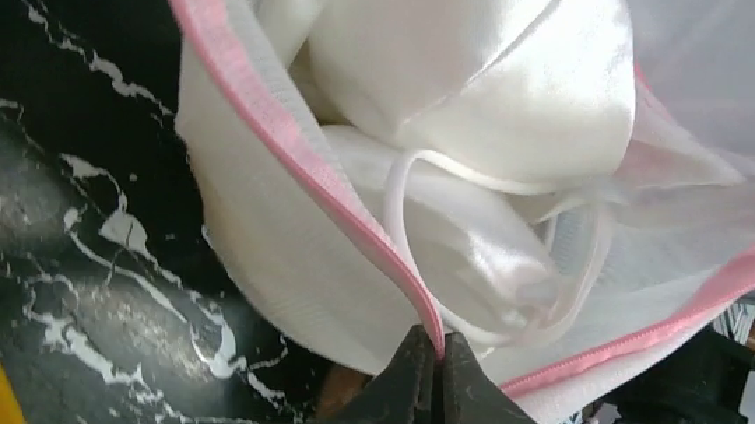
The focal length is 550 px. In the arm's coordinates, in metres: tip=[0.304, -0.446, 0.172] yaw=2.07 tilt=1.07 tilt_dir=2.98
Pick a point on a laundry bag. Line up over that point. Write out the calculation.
Laundry bag: pixel (434, 139)
Where the gripper would land: (193, 285)
Error right in the picture ≈ 0.040 m
Error up in the picture ≈ 0.061 m
Picture right, in the arm's axes = (cos(yaw), sin(yaw)) = (cos(2.07), sin(2.07)) = (-0.479, 0.878)
Picture up, in the arm's axes = (-sin(yaw), cos(yaw)) = (-0.878, -0.479)
Move = error right * picture right + error up * picture up = 0.040 * (-0.479, 0.878) + 0.061 * (-0.878, -0.479) = (-0.073, 0.006) m
Target = tip + move = (0.304, -0.446) + (-0.073, 0.006) = (0.231, -0.440) m
Distance to move = sqrt((-0.073)^2 + 0.006^2) = 0.073 m
Lined up before the move (within 0.02 m)? 0.073 >= 0.02, so no
